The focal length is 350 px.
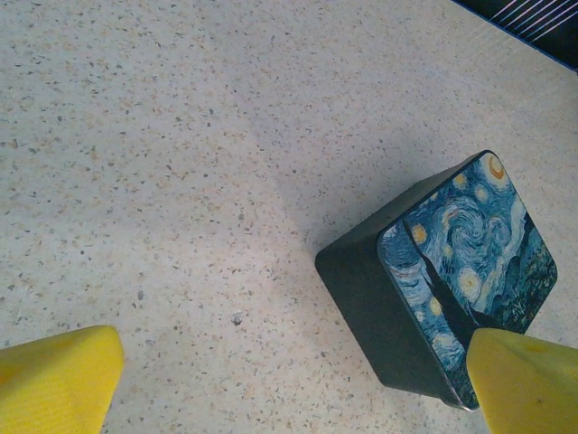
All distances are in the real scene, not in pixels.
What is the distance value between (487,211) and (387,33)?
245 millimetres

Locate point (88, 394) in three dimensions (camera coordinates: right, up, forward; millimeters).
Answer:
(-46, -41, 80)

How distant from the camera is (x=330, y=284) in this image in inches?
10.59

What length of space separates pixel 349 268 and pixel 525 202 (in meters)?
0.34

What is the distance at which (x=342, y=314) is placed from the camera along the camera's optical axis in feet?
0.90

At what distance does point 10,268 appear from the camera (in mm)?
187

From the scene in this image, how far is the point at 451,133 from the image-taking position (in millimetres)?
408

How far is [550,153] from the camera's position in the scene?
515 mm

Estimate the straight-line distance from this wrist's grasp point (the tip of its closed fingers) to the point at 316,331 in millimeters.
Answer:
178

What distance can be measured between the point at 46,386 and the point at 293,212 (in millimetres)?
221

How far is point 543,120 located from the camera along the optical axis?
1.738ft

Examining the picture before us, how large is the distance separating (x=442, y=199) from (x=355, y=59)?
0.19m

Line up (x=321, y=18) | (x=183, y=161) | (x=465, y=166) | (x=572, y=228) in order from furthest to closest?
(x=572, y=228) → (x=321, y=18) → (x=465, y=166) → (x=183, y=161)

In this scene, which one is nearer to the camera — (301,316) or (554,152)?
(301,316)

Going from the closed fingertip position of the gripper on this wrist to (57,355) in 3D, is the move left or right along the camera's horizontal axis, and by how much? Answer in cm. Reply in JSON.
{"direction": "left", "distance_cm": 5.0}

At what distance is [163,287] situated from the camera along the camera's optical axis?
0.22 metres

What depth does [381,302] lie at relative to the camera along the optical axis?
0.23 meters

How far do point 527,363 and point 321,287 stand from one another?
206 mm

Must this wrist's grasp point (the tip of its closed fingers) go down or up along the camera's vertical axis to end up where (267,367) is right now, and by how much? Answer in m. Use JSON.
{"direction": "down", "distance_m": 0.069}

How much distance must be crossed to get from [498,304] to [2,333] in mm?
308

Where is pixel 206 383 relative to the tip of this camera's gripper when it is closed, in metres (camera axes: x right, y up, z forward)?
(-0.053, -0.070, 0.125)

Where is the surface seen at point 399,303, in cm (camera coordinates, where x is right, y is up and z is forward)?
(6.8, -5.3, 21.4)

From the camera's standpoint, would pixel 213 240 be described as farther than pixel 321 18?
No

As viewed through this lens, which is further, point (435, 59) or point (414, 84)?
point (435, 59)

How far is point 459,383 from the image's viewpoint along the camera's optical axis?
21.6 cm

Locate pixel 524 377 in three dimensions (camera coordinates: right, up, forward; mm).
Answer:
(48, -33, 71)

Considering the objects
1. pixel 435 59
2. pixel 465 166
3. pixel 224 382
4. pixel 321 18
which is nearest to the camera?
pixel 224 382
